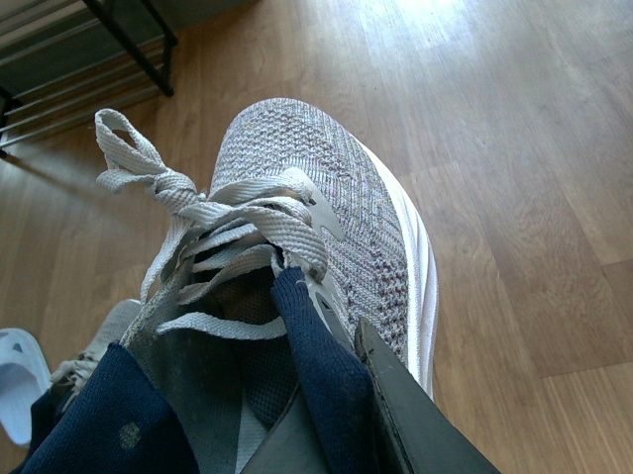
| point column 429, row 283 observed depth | 15 cm |
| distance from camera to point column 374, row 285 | 14 cm |
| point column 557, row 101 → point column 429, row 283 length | 61 cm |
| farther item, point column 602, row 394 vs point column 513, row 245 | point column 513, row 245 |
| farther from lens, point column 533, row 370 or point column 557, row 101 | point column 557, row 101 |
